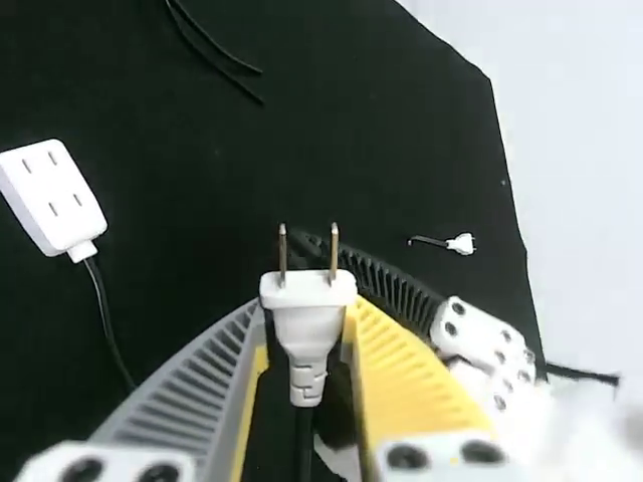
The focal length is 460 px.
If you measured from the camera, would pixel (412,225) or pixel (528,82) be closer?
pixel (412,225)
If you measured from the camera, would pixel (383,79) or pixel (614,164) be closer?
pixel (383,79)
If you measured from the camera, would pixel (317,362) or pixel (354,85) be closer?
pixel (317,362)
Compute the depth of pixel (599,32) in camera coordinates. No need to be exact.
26 inches
